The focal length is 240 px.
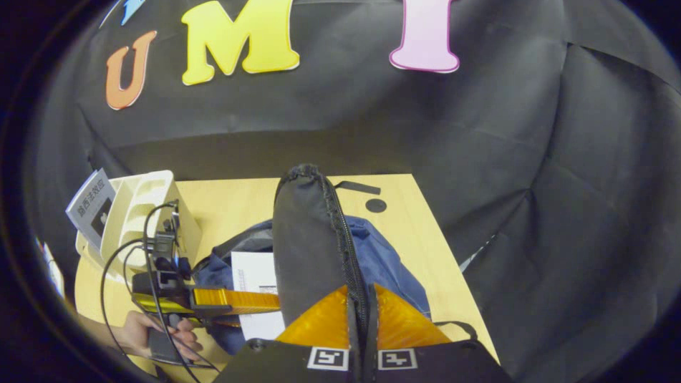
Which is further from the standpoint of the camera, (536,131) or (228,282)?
(536,131)

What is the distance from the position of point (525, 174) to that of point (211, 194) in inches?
39.95

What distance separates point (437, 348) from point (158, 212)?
18.37 inches

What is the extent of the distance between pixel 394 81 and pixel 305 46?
0.236 metres

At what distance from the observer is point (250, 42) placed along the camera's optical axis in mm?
443

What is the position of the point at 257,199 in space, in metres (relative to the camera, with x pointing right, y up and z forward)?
(-0.241, -0.022, 0.655)

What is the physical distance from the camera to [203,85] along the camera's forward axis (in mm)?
513

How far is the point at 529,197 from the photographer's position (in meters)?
0.622

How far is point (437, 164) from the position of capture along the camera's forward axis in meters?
0.671

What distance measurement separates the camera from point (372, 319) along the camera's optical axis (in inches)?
3.73

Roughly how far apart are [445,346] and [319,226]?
0.409 feet

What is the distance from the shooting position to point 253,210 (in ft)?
2.024

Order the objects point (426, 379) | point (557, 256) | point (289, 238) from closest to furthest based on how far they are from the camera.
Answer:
1. point (426, 379)
2. point (289, 238)
3. point (557, 256)

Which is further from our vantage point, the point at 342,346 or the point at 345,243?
the point at 345,243

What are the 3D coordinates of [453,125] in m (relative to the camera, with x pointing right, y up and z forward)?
(0.306, 0.212, 0.575)

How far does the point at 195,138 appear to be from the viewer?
2.010 ft

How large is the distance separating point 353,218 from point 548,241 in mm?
661

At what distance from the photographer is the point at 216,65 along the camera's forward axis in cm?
47.9

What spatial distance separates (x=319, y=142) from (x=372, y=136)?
0.144 meters

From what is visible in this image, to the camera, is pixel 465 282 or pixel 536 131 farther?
pixel 536 131

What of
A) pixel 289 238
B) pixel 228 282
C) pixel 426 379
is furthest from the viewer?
pixel 228 282

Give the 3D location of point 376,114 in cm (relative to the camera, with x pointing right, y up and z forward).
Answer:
(8.9, 22.6, 57.6)

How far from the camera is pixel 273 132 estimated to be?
2.000ft
